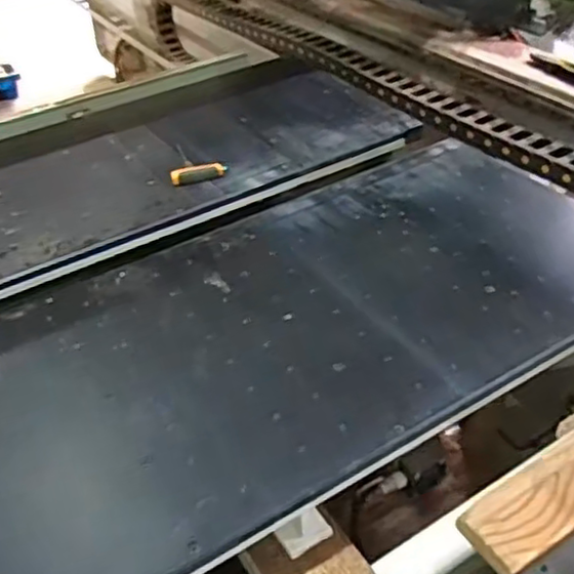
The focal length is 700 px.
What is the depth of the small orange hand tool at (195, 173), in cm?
113.8
